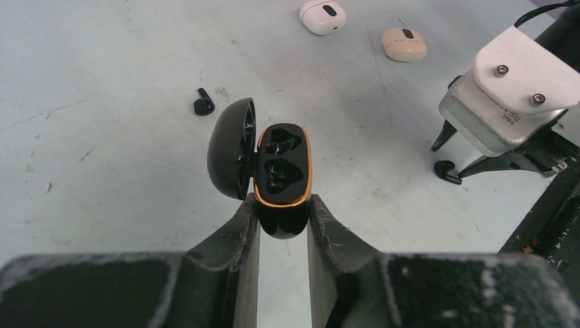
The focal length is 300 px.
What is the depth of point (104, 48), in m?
0.27
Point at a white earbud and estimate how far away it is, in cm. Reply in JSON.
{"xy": [323, 16], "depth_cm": 33.2}
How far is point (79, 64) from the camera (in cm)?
25.6
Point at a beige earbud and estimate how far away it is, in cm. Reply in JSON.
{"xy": [404, 44], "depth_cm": 34.2}
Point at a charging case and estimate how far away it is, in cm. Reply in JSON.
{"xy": [282, 165], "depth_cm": 11.8}
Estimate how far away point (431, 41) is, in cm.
39.8
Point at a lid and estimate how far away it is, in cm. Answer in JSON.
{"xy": [231, 146], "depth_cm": 10.4}
